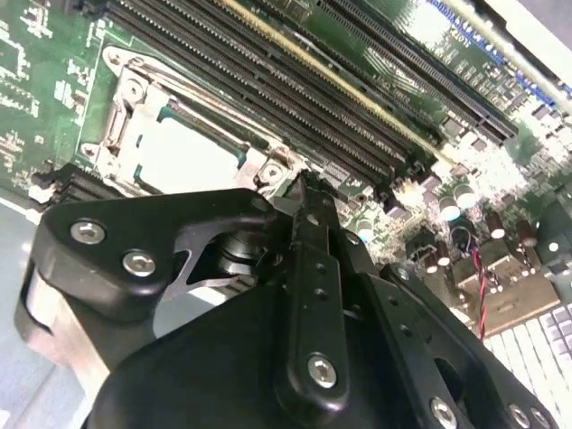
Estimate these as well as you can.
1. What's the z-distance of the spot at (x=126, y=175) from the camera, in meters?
0.18
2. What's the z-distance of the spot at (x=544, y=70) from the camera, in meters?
0.07
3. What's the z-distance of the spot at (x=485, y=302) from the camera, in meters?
0.18
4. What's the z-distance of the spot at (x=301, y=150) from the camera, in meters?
0.16
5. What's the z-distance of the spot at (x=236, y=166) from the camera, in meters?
0.17
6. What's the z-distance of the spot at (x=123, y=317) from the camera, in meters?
0.07
